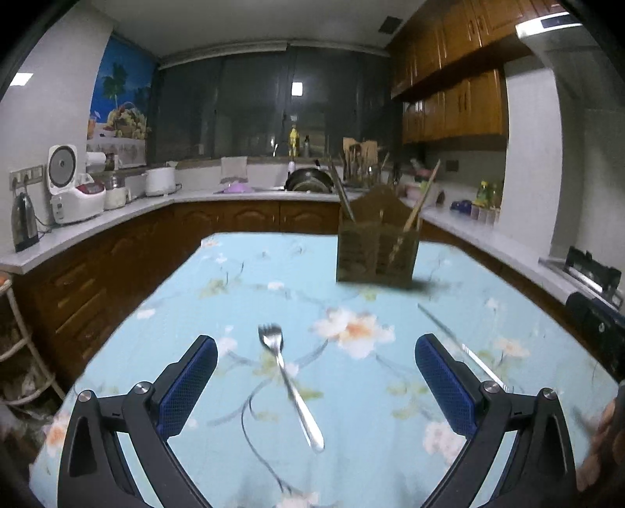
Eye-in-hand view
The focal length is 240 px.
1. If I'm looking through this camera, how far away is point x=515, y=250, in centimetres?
That's 63.3 centimetres.
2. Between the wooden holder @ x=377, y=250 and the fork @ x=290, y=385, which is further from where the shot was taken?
The wooden holder is the farther one.
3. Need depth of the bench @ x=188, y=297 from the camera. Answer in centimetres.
Looks like 39.9 centimetres.
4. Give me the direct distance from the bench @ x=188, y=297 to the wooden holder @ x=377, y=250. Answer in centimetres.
About 37.0 centimetres apart.
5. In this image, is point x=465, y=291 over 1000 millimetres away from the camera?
no
